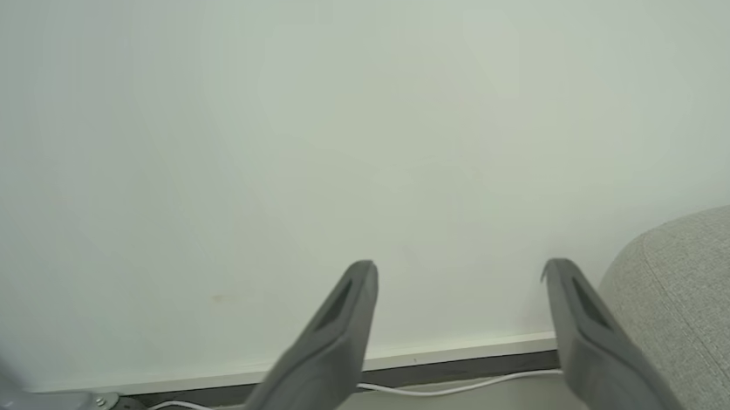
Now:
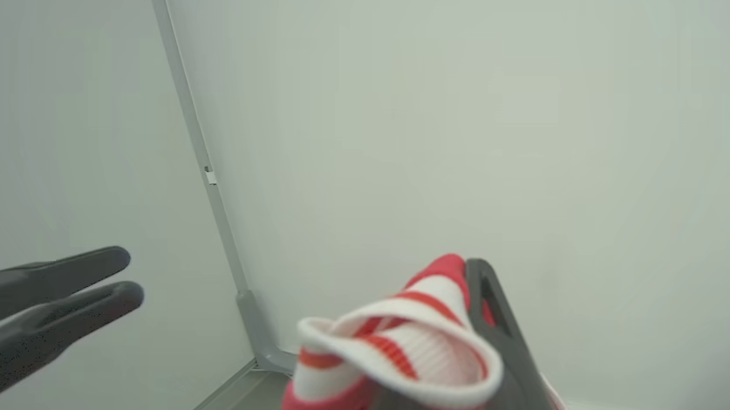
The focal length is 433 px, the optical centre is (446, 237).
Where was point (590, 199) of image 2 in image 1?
[363, 87]
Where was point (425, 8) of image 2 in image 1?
out of view
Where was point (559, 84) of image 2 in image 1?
out of view
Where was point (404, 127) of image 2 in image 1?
[79, 30]
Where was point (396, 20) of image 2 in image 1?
out of view
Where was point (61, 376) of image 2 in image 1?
out of view
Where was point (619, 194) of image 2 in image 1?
[395, 73]
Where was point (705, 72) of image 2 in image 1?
out of view
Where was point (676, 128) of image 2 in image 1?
out of view
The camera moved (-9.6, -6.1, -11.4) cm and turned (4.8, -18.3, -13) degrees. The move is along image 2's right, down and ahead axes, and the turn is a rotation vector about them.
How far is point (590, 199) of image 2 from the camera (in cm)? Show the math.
In image 1: (363, 87)
Lens distortion: small
Corrected for the turn = (363, 87) rotated by (-4.8, 18.3, 13) degrees = (533, 127)
Parallax in y = 127 − 199 = -72 px
Pixels from centre = 127 − 237 = -110 px
Depth = (focal length × move down − pixels from centre × move ahead) ÷ parallax = (433 × (-6.1) − (-110) × (-11.4)) ÷ (-72) = (-2641.3 − 1254) ÷ (-72) = -3895.3 ÷ (-72) = 54.1 cm
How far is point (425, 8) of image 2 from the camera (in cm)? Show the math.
In image 1: out of view, so can't triangulate
Estimated depth ≈ 52.4 cm
